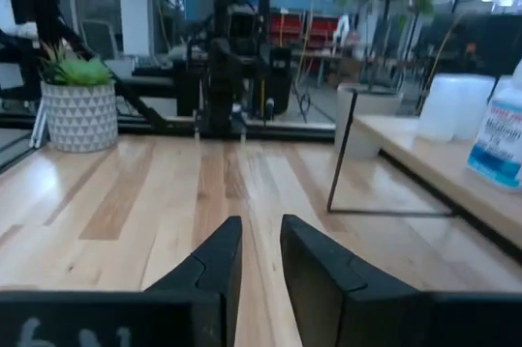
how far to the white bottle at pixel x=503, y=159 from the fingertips Around 0.224 meters
